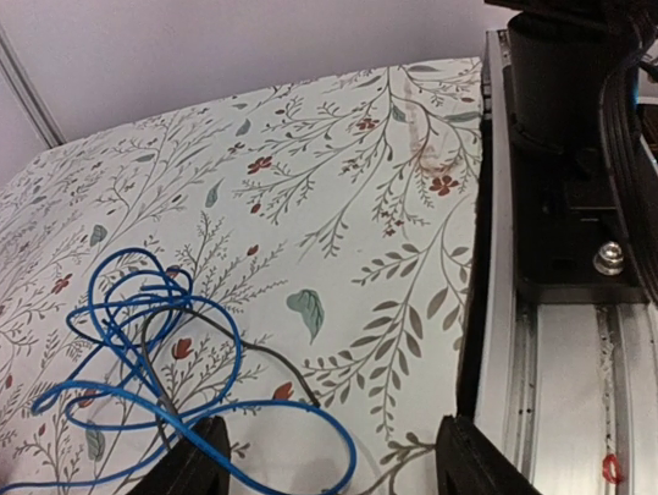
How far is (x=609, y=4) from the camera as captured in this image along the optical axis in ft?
0.31

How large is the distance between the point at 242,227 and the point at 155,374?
9.4 cm

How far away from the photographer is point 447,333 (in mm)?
140

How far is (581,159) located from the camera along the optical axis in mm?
154

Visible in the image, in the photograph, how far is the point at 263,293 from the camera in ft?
0.60

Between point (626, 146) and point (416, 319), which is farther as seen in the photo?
point (416, 319)

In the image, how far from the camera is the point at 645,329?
0.11 metres

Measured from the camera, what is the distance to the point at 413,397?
126mm

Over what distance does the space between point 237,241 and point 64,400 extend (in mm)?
124

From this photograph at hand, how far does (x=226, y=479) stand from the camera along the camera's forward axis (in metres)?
0.09

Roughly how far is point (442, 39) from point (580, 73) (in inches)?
10.56

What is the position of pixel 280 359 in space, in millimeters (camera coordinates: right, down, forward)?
(-18, 43, 153)

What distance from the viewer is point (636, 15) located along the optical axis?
0.309 feet

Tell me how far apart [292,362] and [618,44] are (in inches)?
6.64

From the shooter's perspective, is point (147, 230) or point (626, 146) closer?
point (626, 146)

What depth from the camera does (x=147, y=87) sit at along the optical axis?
512 mm

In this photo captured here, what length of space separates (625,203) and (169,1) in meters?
0.50

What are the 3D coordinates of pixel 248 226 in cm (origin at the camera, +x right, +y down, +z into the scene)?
(-4.4, -1.1, 22.3)

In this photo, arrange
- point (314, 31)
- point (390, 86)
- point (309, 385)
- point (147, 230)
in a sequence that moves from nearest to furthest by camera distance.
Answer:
point (309, 385), point (147, 230), point (390, 86), point (314, 31)

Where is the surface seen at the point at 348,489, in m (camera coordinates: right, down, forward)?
(0.006, 0.072, 0.110)

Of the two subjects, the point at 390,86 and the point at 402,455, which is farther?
the point at 390,86

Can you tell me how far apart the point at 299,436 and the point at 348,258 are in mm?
81

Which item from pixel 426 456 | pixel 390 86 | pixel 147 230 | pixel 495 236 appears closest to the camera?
pixel 426 456
